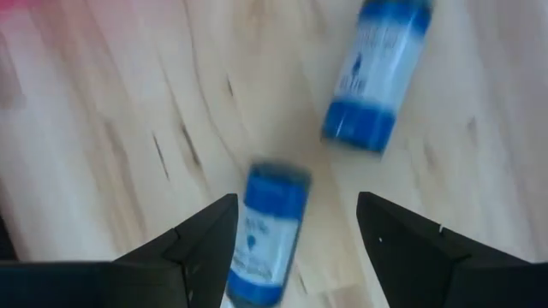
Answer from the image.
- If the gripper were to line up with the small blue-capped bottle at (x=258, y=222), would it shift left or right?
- I'm going with left.
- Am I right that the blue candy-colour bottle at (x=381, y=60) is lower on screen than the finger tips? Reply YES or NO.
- NO.
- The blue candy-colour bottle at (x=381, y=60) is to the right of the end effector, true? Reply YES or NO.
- YES
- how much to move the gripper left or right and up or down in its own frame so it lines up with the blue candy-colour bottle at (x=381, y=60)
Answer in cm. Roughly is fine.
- Move 4 cm to the right and 5 cm up.
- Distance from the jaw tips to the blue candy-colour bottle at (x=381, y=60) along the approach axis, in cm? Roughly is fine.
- Approx. 4 cm.
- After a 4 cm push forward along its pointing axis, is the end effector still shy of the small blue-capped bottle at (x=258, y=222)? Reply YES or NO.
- NO
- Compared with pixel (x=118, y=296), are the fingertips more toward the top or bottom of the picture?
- The fingertips are closer to the top edge than pixel (x=118, y=296).
